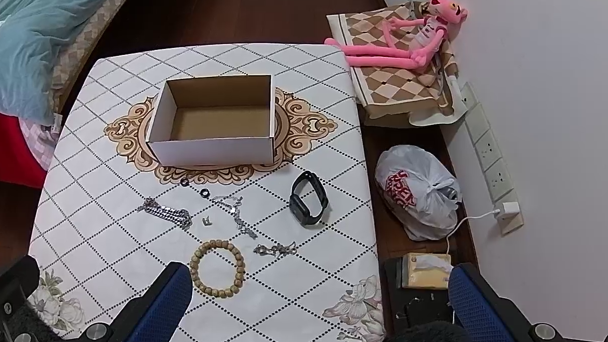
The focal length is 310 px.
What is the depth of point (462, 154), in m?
0.855
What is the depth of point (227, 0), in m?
1.367
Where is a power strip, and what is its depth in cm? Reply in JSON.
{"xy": [491, 158], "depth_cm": 71.6}
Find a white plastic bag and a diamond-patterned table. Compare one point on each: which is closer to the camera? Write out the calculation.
White plastic bag: at (419, 194), depth: about 74.8 cm
Diamond-patterned table: at (302, 286), depth: about 37.5 cm
Depths: 37.5 < 74.8
Closer: diamond-patterned table
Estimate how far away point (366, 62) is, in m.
0.887
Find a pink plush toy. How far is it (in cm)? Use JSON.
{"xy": [433, 32], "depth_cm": 79.7}
